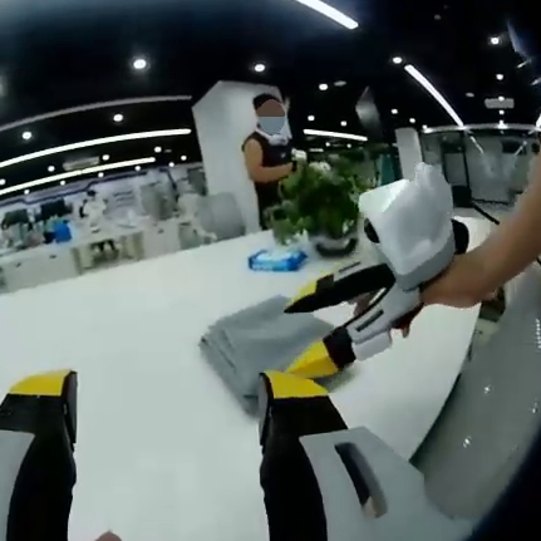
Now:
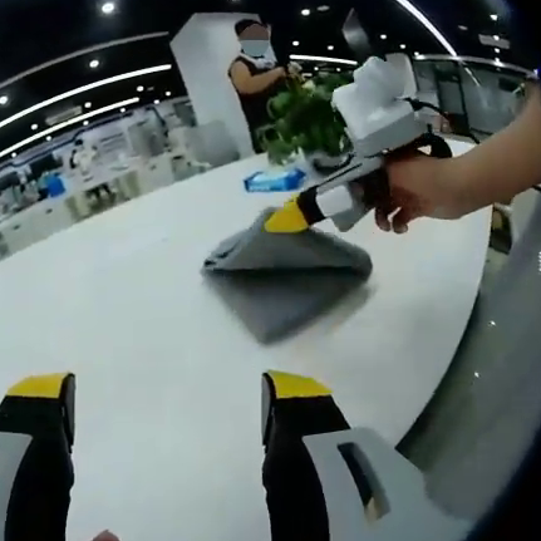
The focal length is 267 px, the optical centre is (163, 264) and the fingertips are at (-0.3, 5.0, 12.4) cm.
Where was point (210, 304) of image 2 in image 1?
[206, 377]
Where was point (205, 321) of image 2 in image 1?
[200, 393]
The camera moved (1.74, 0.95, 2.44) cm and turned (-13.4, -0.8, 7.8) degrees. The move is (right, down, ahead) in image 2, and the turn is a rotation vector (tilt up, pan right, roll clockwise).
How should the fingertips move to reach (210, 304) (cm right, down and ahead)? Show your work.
Same point in image 1: (206, 377)
Lens distortion: small
With the camera's turn undone = (206, 377) rotated by (13.4, 0.8, -7.8) degrees = (217, 303)
Parallax in x = 217 - 210 = 7 px, too small to triangulate
Estimated depth ≈ 35.1 cm
Right of the camera ≈ 6.3 cm
Down from the camera ≈ 5.4 cm
From the fingertips = (right, down, depth) - fingertips = (6.3, 5.4, 35.1) - (-0.3, 5.0, 12.4) = (6.6, 0.4, 22.7) cm
Between the fingers? no
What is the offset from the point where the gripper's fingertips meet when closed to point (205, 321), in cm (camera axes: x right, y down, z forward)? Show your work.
Same point in image 1: (200, 393)
Lens distortion: too large to triangulate
Estimated depth ≈ 32.2 cm
Right of the camera ≈ 5.2 cm
Down from the camera ≈ 7.1 cm
From the fingertips = (right, down, depth) - fingertips = (5.2, 7.1, 32.2) - (-0.3, 5.0, 12.4) = (5.5, 2.1, 19.8) cm
Between the fingers? no
